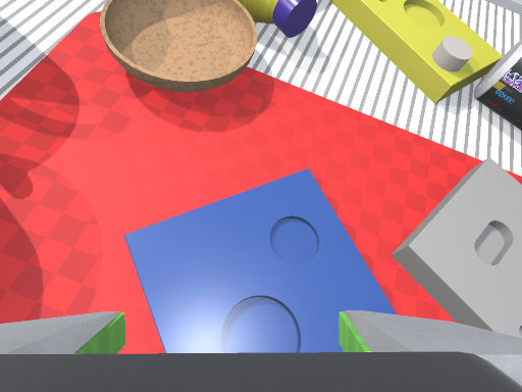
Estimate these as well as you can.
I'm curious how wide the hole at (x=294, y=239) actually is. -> 2.7 centimetres
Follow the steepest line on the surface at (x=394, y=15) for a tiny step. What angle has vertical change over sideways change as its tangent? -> 0 deg
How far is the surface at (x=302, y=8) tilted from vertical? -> 0 deg
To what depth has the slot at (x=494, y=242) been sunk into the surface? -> 0.6 centimetres
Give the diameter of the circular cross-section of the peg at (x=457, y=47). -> 2.4 centimetres
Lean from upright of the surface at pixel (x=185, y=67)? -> 90 deg
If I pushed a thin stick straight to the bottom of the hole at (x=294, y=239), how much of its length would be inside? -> 0.3 centimetres
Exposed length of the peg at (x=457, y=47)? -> 1.2 centimetres
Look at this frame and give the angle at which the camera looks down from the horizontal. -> 61 deg
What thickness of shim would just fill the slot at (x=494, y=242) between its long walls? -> 1.6 centimetres
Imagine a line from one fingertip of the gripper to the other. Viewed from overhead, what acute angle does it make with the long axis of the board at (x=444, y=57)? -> 55 deg
